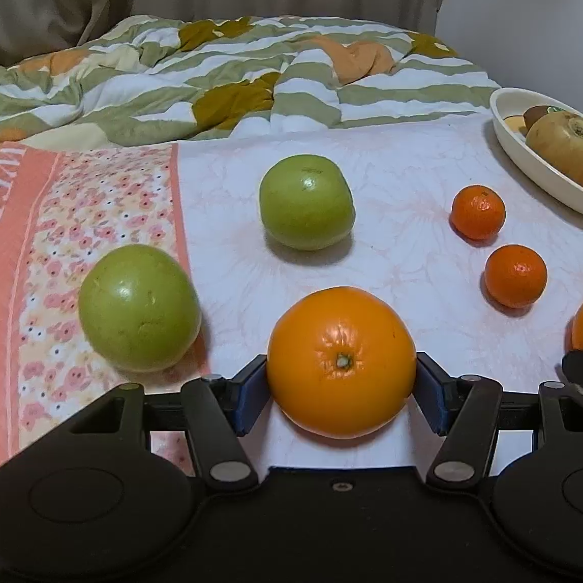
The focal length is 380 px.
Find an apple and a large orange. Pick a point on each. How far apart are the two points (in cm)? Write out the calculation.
Apple: pixel (140, 313), depth ~ 13.1 cm
Large orange: pixel (341, 359), depth ~ 12.2 cm
Offset across the image ~ 7.8 cm
Depth offset = 13.1 - 12.2 = 0.9 cm
Total distance = sqrt(offset across the image**2 + depth offset**2) = sqrt(7.8**2 + 0.9**2) = 7.9 cm
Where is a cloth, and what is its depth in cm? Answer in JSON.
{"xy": [174, 205], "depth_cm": 22.0}
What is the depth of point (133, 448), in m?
0.06
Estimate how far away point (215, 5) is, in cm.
100.6
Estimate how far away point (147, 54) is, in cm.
72.5
